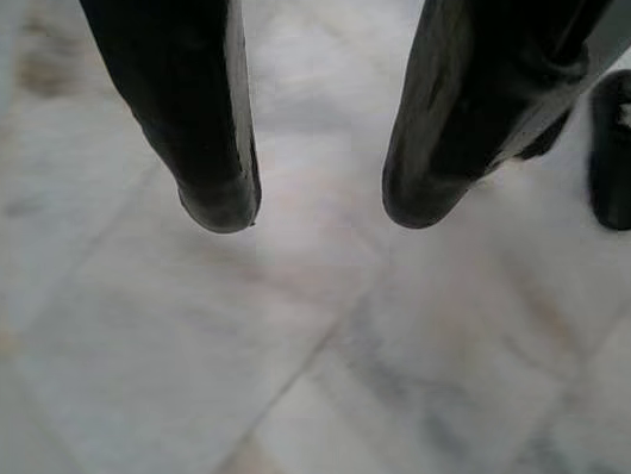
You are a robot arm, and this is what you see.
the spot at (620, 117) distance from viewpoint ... 54.8 centimeters
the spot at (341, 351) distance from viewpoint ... 58.0 centimeters
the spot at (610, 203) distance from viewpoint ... 55.5 centimeters
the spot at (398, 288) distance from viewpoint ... 58.6 centimeters
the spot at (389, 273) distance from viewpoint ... 58.9 centimeters
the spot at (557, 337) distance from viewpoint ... 56.4 centimeters
